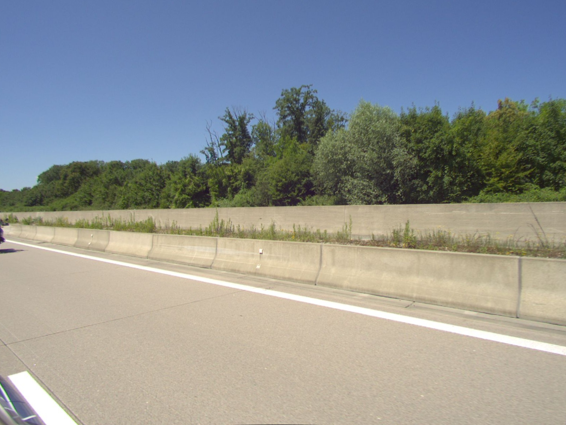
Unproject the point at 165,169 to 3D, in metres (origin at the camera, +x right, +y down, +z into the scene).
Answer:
(-20.97, -7.40, 62.50)

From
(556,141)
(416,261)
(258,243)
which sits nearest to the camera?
(416,261)

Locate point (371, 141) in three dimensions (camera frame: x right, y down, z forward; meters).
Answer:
(7.59, -5.89, 30.29)

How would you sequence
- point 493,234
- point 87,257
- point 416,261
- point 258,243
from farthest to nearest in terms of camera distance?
point 87,257 → point 258,243 → point 493,234 → point 416,261

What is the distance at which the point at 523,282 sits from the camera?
201 inches

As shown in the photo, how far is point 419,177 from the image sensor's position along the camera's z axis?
28.9 metres

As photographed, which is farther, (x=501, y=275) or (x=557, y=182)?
(x=557, y=182)

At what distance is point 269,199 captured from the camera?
41.2m

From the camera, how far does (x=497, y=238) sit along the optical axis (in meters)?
7.16

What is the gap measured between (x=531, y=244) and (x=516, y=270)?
2226mm

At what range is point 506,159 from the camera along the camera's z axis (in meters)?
26.9

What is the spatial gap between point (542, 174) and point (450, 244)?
25.8 m

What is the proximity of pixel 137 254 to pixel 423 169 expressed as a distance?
2336 centimetres

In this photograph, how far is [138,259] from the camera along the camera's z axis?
1208cm

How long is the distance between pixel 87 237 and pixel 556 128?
1266 inches

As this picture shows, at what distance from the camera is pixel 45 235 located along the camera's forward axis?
65.4 feet

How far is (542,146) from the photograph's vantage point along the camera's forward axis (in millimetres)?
27281

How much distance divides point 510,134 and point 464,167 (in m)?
6.85

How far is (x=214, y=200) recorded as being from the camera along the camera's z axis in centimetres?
4694

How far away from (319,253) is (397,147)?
2454 centimetres

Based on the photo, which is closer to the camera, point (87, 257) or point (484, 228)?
point (484, 228)

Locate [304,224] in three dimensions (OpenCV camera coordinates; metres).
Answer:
(0.63, 0.34, 10.61)

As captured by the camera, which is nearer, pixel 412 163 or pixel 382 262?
pixel 382 262
